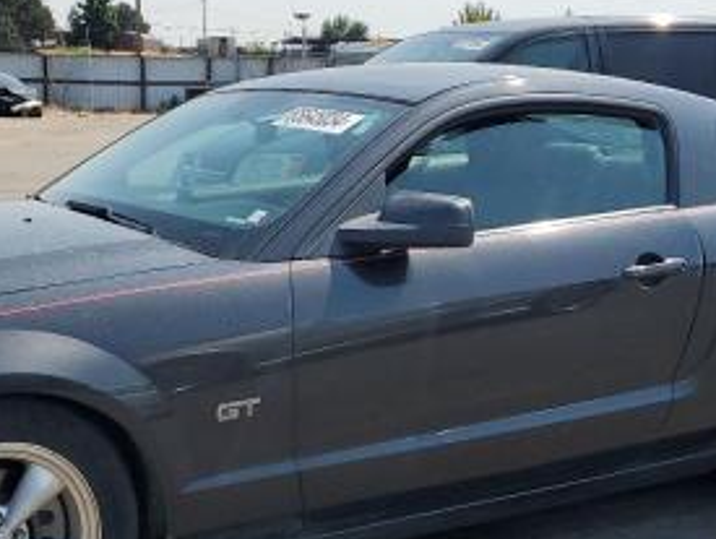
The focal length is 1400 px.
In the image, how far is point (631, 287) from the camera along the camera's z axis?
14.0 feet

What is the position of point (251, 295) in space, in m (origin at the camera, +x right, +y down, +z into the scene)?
(-0.27, 0.07, 3.58)

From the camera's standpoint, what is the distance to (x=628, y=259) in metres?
4.28

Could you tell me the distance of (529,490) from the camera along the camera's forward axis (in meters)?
4.16

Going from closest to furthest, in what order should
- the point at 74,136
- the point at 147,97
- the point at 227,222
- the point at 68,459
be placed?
1. the point at 68,459
2. the point at 227,222
3. the point at 74,136
4. the point at 147,97

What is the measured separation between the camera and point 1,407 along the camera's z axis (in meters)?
3.18

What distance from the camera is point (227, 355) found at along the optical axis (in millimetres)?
3498

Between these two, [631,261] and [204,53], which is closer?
[631,261]

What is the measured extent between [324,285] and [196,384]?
0.47m

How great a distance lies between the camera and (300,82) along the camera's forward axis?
4.70 m

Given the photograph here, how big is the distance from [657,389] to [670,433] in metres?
0.18

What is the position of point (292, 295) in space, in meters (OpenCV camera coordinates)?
(-0.17, 0.07, 3.64)

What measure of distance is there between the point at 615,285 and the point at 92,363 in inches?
66.6

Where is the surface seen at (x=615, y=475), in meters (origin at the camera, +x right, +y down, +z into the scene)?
(0.80, 0.64, 4.37)

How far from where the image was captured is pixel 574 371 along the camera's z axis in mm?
4159

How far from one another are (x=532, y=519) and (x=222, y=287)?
1.68 meters

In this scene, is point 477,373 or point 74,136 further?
point 74,136

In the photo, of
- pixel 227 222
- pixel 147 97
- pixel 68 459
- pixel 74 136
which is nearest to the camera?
pixel 68 459

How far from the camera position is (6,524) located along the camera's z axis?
10.5ft

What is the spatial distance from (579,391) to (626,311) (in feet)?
0.94

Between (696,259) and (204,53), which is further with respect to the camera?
(204,53)

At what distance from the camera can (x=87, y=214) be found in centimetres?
420

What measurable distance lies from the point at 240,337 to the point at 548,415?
1.07 m
